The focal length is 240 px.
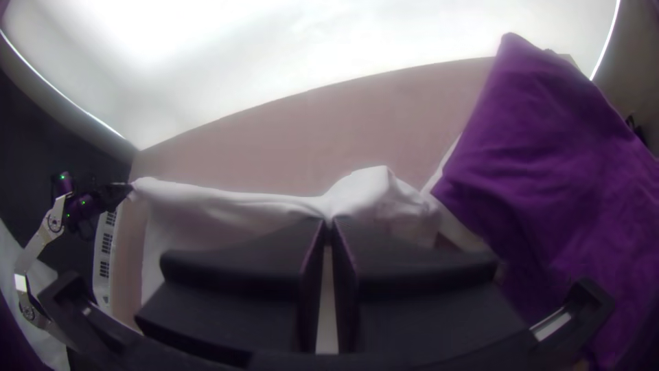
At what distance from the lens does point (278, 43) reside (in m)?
0.438

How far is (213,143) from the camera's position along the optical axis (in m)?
0.433

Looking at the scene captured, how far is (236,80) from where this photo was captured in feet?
1.720

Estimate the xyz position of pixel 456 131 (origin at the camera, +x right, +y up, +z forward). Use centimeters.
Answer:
(15.0, 3.1, 25.2)

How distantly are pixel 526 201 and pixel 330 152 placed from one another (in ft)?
0.796

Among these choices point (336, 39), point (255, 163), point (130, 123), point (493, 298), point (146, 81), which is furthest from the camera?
point (130, 123)

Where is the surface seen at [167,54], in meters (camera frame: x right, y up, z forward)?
(-0.405, 0.257, 0.444)

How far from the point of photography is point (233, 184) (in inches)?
14.20

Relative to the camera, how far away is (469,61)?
0.281 metres

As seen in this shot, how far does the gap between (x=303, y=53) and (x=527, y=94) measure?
0.429 metres

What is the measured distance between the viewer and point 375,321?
1.29 inches

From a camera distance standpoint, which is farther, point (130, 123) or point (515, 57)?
point (130, 123)

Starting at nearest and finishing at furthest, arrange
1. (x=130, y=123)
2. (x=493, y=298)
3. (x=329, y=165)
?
(x=493, y=298)
(x=329, y=165)
(x=130, y=123)

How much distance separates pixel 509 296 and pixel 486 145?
0.135 m

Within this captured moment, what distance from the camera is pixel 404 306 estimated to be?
0.036 meters

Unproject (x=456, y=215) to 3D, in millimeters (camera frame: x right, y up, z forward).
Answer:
(105, -48, 172)

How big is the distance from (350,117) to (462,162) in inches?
7.99

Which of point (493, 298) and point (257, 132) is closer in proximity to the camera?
point (493, 298)

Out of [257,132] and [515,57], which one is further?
[257,132]

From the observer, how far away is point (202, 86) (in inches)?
21.35

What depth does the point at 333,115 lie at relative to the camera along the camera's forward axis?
0.335m

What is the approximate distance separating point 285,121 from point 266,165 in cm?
7.6

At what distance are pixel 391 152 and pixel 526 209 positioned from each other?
0.187 m
